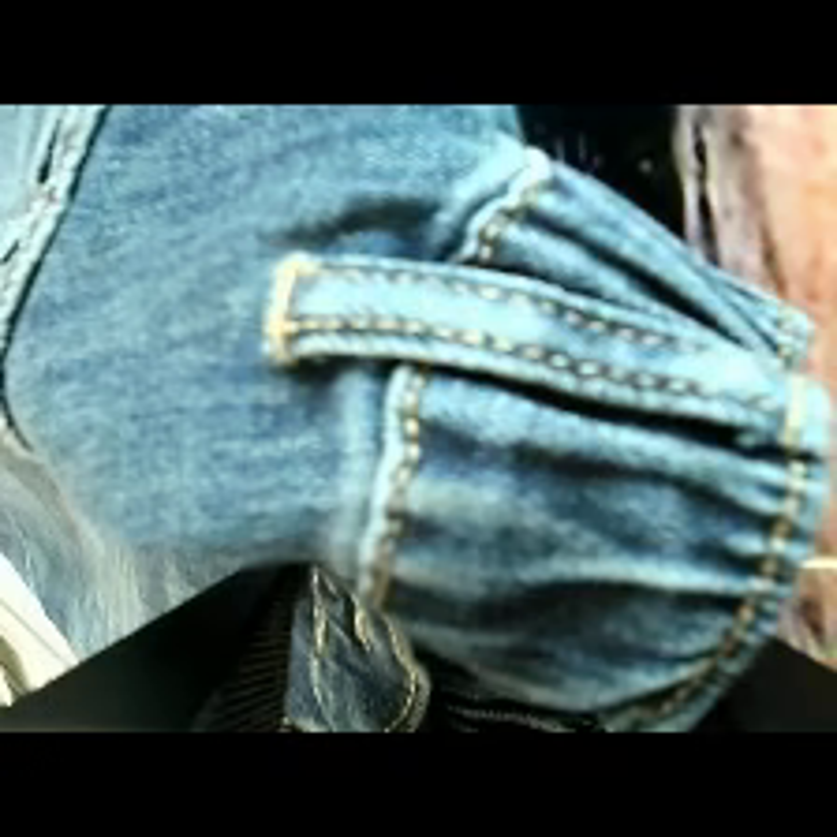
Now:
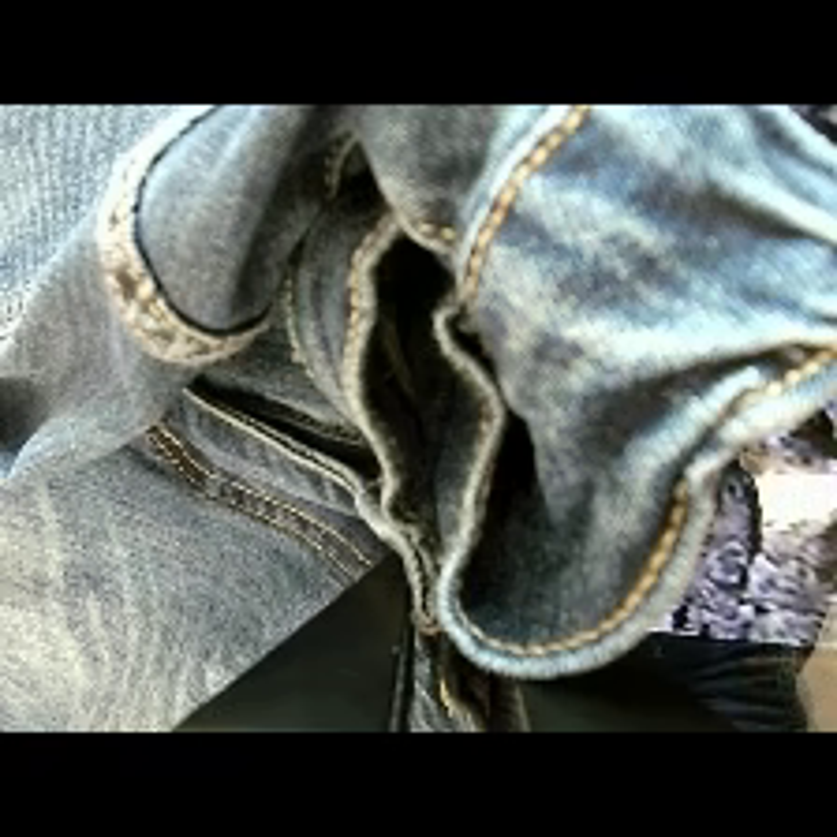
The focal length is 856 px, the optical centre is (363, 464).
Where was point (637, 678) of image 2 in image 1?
on the gripper
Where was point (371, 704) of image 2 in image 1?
on the gripper
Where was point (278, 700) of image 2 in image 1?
on the gripper
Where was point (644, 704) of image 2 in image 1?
on the gripper
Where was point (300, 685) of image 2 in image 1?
on the gripper
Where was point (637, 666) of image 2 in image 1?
on the gripper
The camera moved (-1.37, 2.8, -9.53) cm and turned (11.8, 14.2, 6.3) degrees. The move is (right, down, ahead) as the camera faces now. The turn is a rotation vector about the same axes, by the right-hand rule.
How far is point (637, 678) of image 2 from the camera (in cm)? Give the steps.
Match in image 1: it moves with the camera, so can't triangulate
Depth by eye ≈ 11.0 cm
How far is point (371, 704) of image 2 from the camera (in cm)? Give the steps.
Match in image 1: it moves with the camera, so can't triangulate
Depth by eye ≈ 10.5 cm
